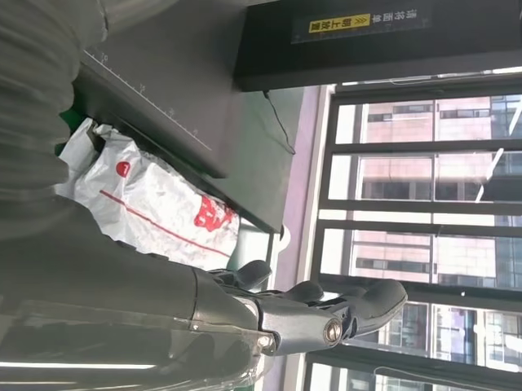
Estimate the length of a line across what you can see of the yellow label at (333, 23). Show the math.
Real span ≈ 8.8 cm
Edges: (309, 27), (370, 19)
Span in pixels = √((370 - 309)² + (27 - 19)²) = 62 px
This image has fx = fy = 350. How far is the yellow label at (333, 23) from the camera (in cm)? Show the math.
Depth = focal length × real span / span in pixels = 350 × 8.8 / 62 = 49.7 cm
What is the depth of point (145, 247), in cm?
42.9
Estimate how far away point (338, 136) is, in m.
2.994
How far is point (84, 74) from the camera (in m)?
0.319
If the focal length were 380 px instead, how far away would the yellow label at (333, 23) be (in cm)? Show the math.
Depth = focal length × real span / span in pixels = 380 × 8.8 / 62 = 53.9 cm
